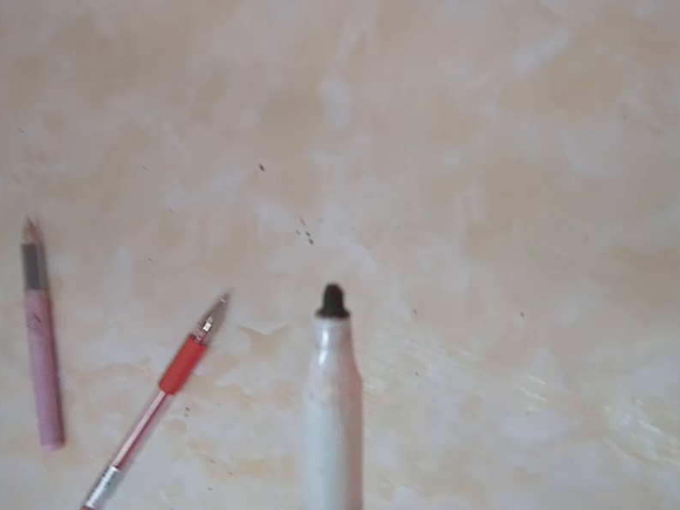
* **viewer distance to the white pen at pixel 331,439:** 7.1 cm
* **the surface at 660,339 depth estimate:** 20.8 cm
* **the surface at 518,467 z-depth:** 21.7 cm
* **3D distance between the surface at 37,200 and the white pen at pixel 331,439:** 32.3 cm
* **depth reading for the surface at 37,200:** 33.7 cm
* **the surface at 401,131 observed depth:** 25.9 cm
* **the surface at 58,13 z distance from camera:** 35.2 cm
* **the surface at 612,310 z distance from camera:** 21.5 cm
